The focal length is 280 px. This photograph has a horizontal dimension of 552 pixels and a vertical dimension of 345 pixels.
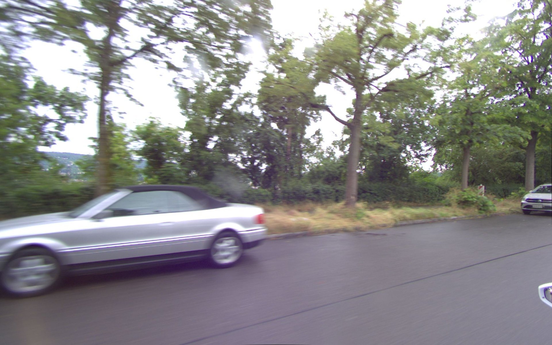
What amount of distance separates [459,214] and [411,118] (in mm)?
6245

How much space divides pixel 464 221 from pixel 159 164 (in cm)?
1221

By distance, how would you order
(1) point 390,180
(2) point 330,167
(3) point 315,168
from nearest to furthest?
(2) point 330,167 < (3) point 315,168 < (1) point 390,180

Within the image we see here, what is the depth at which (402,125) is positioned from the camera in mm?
16186

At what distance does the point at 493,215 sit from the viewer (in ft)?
41.1

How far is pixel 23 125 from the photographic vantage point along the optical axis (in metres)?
8.88

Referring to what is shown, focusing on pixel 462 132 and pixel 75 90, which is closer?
pixel 462 132

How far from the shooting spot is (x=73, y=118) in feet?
56.9

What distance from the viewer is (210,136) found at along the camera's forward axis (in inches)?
490

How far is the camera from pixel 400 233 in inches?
314

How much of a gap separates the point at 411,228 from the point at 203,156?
8056 mm

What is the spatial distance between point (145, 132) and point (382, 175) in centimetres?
1408

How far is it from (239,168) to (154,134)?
609 cm

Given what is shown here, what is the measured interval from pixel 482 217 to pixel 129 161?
697 inches

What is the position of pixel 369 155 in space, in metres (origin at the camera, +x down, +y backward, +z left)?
(-1.06, -16.23, -5.21)

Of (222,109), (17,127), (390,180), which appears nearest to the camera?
(17,127)

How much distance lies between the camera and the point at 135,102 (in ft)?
27.8

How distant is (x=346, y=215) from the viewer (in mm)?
9459

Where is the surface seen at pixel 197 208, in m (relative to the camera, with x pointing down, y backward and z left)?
(0.53, -4.60, 1.31)

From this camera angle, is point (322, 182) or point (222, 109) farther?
point (322, 182)

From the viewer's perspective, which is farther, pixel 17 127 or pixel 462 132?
pixel 462 132

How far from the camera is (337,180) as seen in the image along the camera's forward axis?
16.6 metres

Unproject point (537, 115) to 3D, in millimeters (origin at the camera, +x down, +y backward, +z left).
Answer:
(-3408, -16943, -15543)
